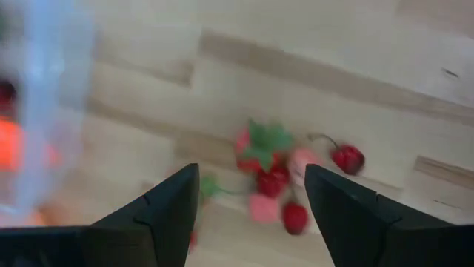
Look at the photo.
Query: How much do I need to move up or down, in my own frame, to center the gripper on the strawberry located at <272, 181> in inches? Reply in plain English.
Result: Looks like 1.5 inches down.
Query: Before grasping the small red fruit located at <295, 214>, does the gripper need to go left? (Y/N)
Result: N
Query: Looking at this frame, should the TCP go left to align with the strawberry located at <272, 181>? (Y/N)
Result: N
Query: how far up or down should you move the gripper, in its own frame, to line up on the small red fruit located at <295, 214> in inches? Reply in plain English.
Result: You need 2.6 inches down.
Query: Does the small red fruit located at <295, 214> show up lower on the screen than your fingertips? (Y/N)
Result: Y.
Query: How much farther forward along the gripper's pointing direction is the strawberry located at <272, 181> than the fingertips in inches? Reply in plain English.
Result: 2.2 inches in the pointing direction.
